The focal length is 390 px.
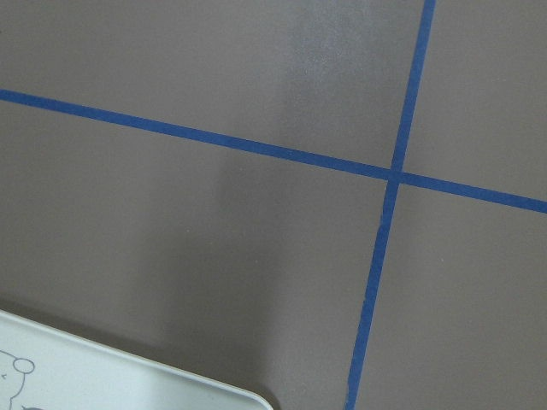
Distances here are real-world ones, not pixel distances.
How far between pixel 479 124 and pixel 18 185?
410 millimetres

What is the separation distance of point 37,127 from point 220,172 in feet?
0.565

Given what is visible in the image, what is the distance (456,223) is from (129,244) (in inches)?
11.13

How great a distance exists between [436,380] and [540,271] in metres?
0.127

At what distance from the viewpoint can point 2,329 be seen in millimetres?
339

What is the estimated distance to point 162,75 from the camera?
35.3 cm

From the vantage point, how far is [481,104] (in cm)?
34.0

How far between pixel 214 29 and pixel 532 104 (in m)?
0.286

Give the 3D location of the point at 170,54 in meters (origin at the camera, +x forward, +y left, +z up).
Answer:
(0.354, 0.093, 0.134)

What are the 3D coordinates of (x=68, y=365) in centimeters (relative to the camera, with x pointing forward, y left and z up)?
(33.5, 17.5, -13.8)

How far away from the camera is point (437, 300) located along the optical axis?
332 millimetres

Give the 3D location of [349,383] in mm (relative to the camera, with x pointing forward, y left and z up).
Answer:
(331, -63, -151)

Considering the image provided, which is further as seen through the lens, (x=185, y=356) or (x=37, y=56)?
(x=37, y=56)

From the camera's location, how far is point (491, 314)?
330 mm

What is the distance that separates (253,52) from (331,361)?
27.7 centimetres

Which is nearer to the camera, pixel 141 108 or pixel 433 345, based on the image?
pixel 433 345

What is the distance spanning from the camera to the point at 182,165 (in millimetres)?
347

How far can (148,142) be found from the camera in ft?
1.147

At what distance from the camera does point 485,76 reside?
0.342 metres

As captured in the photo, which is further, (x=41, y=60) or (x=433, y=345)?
(x=41, y=60)

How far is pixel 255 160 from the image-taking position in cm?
34.5
